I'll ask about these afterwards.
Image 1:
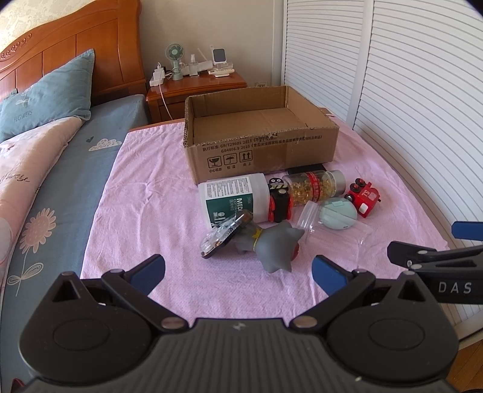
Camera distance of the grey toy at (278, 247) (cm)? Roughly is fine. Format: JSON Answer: {"answer_cm": 23}
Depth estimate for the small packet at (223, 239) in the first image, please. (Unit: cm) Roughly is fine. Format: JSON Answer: {"answer_cm": 24}
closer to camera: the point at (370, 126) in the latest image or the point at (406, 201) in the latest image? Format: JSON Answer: {"answer": "point at (406, 201) in the latest image"}
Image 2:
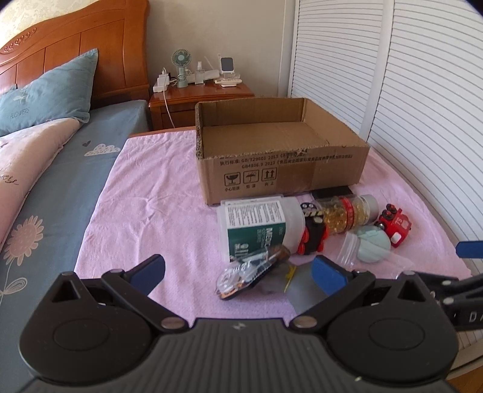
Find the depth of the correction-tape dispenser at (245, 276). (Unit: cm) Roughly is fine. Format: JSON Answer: {"answer_cm": 19}
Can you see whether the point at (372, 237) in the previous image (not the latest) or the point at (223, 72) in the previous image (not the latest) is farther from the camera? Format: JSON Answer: {"answer": "point at (223, 72) in the previous image (not the latest)"}
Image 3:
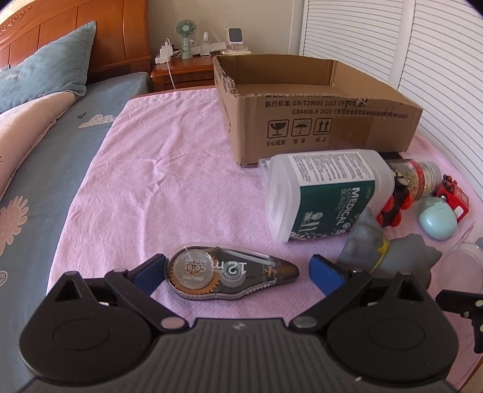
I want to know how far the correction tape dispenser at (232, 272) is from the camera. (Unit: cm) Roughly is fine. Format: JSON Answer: {"answer_cm": 13}
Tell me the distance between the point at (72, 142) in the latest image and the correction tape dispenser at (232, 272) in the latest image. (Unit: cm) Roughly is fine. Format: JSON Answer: {"answer_cm": 54}
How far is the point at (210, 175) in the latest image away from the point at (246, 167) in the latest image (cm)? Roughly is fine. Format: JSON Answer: {"answer_cm": 4}
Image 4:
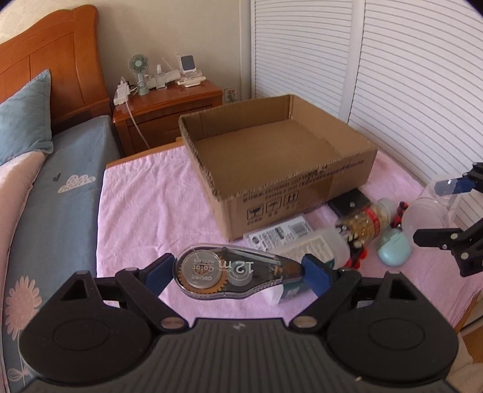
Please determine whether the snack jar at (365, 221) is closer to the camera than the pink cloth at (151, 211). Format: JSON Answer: {"answer": true}
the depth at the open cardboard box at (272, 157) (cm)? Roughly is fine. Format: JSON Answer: {"answer_cm": 37}
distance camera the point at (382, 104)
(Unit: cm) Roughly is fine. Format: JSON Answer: {"answer_cm": 52}
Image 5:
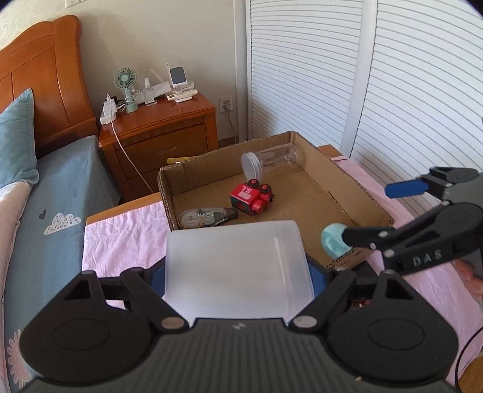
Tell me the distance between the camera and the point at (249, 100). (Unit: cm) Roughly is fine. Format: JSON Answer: {"answer_cm": 126}
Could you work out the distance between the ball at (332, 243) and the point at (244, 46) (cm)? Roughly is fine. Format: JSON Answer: {"answer_cm": 119}
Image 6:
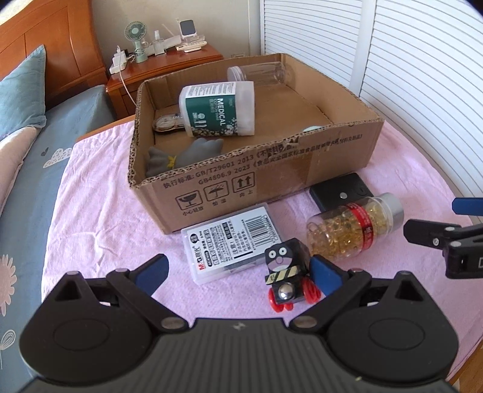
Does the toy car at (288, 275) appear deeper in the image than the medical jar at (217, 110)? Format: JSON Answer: {"answer": false}
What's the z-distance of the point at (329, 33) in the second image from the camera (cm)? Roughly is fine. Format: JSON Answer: {"answer_cm": 74}
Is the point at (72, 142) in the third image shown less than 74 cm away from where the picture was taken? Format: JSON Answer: {"answer": true}
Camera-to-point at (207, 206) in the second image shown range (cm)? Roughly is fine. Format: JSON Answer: {"answer_cm": 31}
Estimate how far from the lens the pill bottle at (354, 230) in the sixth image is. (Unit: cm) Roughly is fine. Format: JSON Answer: {"answer_cm": 16}
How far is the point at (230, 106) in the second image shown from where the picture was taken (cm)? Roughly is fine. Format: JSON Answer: {"answer_cm": 45}
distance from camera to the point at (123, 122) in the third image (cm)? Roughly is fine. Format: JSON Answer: {"answer_cm": 31}
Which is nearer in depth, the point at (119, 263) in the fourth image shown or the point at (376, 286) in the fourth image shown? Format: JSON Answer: {"answer": "point at (376, 286) in the fourth image shown"}
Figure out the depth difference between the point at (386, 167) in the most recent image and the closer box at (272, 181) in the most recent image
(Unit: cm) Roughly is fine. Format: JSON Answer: {"answer_cm": 5}
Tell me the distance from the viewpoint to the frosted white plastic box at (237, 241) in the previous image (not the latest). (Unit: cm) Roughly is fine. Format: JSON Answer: {"answer_cm": 13}
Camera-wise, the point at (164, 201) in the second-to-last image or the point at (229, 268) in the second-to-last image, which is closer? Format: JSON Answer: {"answer": "point at (229, 268) in the second-to-last image"}
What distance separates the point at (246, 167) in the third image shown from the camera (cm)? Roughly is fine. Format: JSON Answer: {"answer_cm": 22}
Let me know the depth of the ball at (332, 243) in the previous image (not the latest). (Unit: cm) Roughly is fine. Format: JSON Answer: {"answer_cm": 27}
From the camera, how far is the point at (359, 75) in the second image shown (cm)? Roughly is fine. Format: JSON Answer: {"answer_cm": 66}
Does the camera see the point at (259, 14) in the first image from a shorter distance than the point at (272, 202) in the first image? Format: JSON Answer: {"answer": false}
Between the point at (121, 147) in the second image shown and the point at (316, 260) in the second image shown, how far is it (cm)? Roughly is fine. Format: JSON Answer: {"answer_cm": 68}
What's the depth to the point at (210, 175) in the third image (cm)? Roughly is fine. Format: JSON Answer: {"answer_cm": 22}
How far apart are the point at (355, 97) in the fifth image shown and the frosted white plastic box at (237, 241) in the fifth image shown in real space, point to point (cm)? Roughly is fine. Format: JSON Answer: {"answer_cm": 63}
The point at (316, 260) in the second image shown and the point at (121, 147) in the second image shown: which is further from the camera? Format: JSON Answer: {"answer": "point at (121, 147) in the second image shown"}
